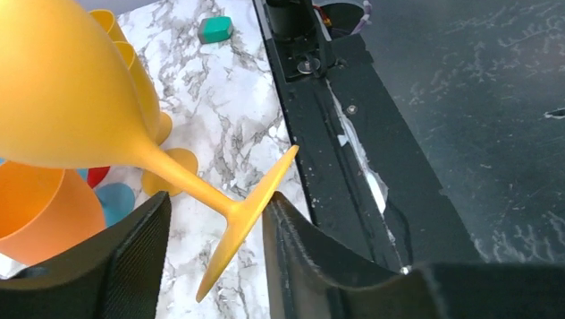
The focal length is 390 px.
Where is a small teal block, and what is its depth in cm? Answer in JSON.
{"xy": [215, 27], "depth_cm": 62.1}
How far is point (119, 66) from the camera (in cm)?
16.5
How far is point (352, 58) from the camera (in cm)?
50.7
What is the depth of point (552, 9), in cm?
46.0
